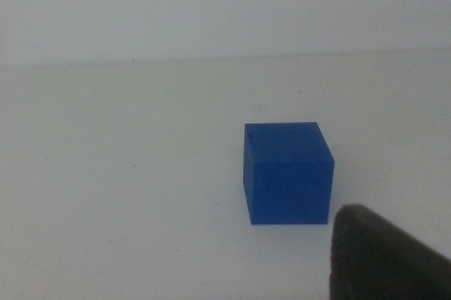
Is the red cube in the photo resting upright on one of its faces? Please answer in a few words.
Yes, but it is blue.
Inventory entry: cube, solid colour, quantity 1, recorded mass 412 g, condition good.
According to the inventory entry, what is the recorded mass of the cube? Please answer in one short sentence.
The recorded mass of the cube is 412 g.
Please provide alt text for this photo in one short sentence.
A plain blue cube rests on a pale, lightly speckled surface.
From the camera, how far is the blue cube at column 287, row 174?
36.6 cm
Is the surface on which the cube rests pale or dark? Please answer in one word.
Pale
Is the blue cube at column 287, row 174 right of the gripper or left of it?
right
